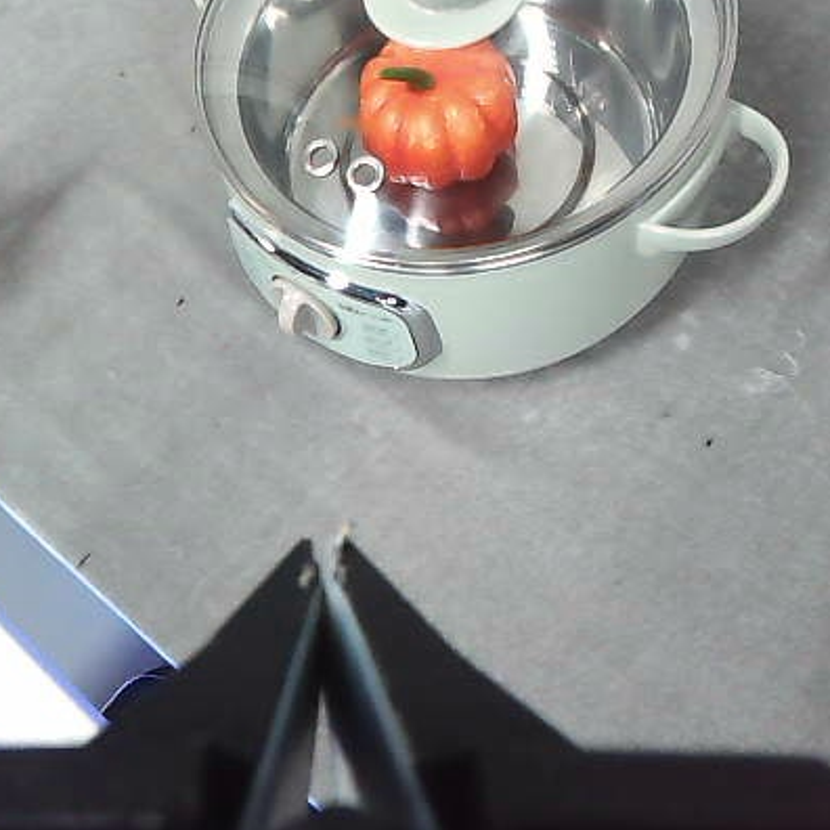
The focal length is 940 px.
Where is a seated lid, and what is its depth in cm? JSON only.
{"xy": [466, 70], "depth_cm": 44.5}
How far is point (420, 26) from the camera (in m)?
0.393
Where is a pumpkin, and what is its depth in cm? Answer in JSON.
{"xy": [434, 114], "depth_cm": 44.8}
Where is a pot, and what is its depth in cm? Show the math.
Position in the image: (518, 311)
Endpoints: (202, 129), (778, 129)
Span in pixels = 778 - 202 = 576 px
True span ≈ 25.0 cm
Distance from the camera = focal length × true span / span in pixels = 940 × 25.0 / 576 = 40.8 cm
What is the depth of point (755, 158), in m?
0.524
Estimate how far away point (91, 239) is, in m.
0.591
